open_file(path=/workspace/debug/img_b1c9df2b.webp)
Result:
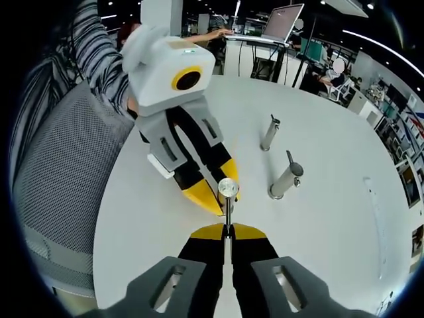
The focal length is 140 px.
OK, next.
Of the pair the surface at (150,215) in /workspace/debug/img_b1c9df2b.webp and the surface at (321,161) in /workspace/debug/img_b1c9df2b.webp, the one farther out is the surface at (321,161) in /workspace/debug/img_b1c9df2b.webp.
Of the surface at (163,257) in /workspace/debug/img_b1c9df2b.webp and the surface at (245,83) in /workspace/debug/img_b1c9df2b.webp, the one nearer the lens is the surface at (163,257) in /workspace/debug/img_b1c9df2b.webp.
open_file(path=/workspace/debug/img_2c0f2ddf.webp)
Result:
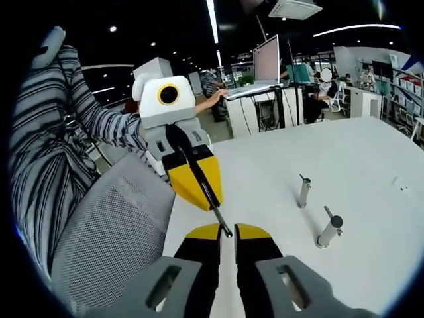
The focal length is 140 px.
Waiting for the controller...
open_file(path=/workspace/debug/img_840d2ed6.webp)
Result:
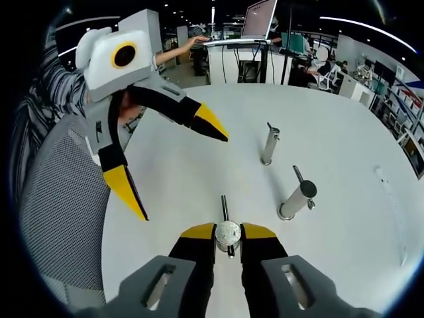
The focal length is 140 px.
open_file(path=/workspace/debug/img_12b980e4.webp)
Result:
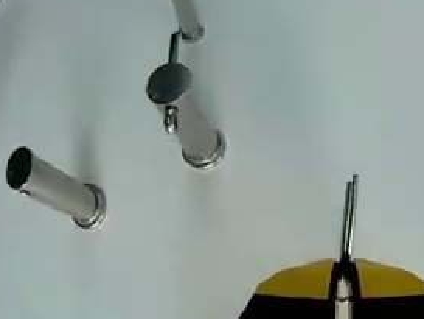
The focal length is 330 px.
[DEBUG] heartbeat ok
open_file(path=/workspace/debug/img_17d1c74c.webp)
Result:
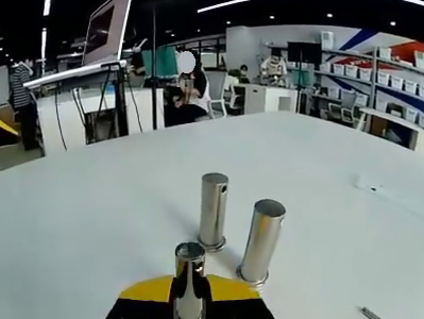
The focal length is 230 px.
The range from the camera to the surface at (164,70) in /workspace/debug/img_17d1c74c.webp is 1.652 metres.
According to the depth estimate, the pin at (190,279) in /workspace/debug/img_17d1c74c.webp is 0.100 metres from the camera.
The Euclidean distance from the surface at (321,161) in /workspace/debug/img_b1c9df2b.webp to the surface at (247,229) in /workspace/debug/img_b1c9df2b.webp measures 0.246 metres.
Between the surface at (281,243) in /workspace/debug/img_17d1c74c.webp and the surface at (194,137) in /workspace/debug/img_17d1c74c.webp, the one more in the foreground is the surface at (281,243) in /workspace/debug/img_17d1c74c.webp.
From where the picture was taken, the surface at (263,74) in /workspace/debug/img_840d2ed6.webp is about 0.651 metres away.
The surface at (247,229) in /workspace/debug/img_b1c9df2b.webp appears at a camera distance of 0.095 metres.
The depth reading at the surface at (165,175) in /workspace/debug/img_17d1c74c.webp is 0.305 metres.
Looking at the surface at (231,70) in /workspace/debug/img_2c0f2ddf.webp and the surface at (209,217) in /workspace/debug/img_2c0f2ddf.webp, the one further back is the surface at (231,70) in /workspace/debug/img_2c0f2ddf.webp.
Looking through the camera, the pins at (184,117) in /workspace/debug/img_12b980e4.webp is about 0.137 metres away.
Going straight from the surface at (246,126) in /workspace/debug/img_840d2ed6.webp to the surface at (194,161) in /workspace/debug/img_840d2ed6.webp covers 0.130 metres.
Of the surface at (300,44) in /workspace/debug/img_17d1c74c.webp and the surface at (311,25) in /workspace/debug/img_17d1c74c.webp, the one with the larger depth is the surface at (311,25) in /workspace/debug/img_17d1c74c.webp.
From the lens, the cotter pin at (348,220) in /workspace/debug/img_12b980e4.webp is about 0.153 metres away.
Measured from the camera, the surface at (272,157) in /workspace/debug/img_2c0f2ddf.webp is 0.380 metres away.
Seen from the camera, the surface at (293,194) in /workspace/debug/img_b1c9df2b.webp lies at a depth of 0.192 metres.
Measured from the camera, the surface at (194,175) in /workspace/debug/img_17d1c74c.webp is 0.313 metres away.
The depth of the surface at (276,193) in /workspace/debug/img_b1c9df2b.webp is 0.179 metres.
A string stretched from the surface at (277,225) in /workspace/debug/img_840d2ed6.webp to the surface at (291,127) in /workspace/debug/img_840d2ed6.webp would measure 0.211 metres.
